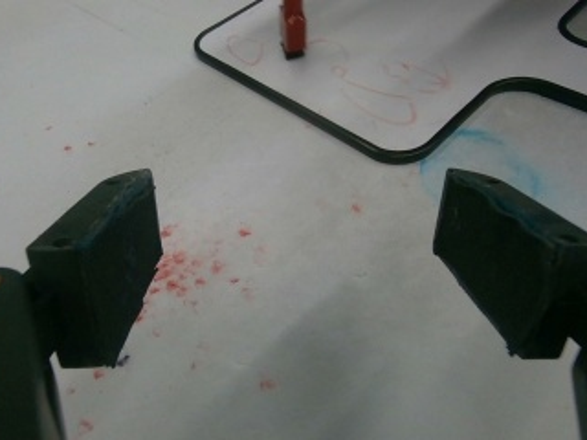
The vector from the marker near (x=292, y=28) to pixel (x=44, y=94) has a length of 14.9 centimetres.
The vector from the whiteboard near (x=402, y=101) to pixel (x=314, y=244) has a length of 8.7 centimetres.
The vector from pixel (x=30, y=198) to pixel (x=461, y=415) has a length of 19.2 centimetres.
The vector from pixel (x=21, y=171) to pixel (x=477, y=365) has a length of 21.3 centimetres.
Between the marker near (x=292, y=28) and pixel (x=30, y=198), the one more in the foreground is pixel (x=30, y=198).
